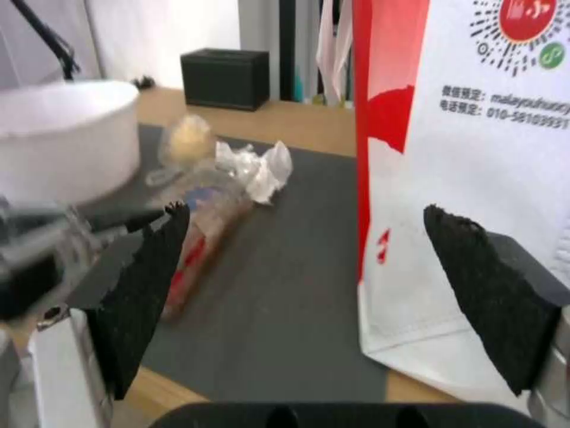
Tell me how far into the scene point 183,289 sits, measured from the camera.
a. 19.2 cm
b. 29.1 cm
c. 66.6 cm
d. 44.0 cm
b
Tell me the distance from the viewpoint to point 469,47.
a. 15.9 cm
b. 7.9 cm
a
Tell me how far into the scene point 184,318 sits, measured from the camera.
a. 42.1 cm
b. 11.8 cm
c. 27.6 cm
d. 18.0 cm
c
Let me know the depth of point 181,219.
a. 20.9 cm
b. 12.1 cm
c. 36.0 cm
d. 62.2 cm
b
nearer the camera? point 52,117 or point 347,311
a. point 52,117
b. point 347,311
b
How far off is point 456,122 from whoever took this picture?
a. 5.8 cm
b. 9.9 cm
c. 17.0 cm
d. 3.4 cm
c
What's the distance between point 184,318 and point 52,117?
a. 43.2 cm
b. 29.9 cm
a
